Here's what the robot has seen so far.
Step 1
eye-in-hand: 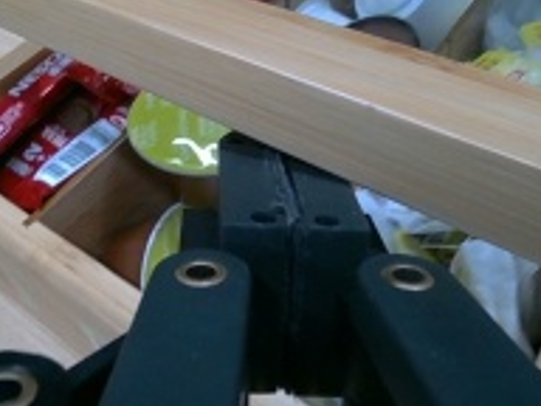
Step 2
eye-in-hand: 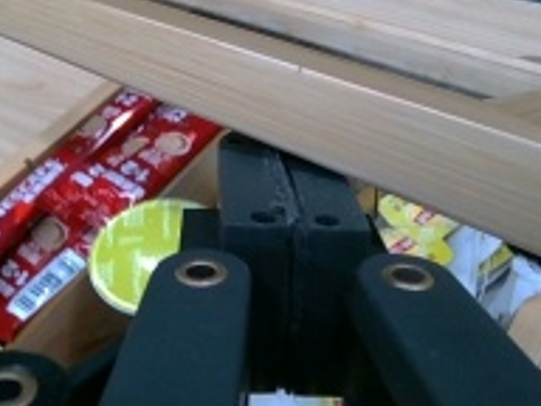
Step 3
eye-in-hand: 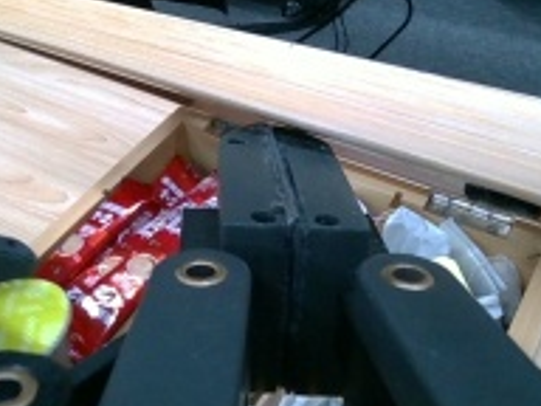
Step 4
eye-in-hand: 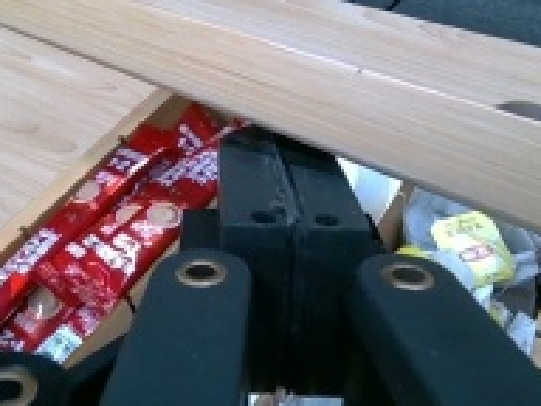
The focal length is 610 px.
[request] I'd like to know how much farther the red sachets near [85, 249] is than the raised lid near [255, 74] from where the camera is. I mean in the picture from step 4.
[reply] 16.3 cm more distance.
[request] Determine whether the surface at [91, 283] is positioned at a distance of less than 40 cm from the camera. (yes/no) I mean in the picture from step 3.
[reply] Yes
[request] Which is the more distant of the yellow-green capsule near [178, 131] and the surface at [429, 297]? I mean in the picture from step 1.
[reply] The yellow-green capsule near [178, 131] is the more distant one.
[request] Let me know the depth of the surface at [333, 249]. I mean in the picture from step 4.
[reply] The depth is 8.1 cm.
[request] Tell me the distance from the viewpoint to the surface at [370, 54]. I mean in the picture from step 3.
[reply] About 164.9 cm from the camera.
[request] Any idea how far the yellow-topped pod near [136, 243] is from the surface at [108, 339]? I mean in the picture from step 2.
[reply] Close to 5.3 cm.
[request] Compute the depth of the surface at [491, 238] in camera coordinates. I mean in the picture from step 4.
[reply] It's about 27.6 cm away.
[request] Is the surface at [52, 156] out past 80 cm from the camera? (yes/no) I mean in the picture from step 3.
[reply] No
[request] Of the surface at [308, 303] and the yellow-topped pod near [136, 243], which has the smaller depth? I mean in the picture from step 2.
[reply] I'd say the surface at [308, 303].
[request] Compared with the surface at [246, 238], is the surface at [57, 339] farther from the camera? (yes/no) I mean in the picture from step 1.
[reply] Yes
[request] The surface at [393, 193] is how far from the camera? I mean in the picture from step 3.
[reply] 30.5 cm from the camera.
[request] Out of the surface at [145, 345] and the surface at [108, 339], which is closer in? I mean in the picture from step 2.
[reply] That would be the surface at [145, 345].
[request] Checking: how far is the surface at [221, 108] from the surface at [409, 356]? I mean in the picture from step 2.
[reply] They're about 5.6 cm apart.
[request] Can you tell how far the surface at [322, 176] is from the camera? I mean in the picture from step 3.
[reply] I'd estimate 9.6 cm.
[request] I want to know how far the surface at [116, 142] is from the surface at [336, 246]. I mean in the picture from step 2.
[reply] I'd say 21.5 cm.
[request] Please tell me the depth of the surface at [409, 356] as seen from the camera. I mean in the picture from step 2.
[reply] Roughly 6.3 cm from the viewpoint.
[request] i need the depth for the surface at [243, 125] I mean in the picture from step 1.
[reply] Around 10.0 cm.
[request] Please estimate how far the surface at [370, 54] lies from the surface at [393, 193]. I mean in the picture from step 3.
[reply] approx 141.6 cm
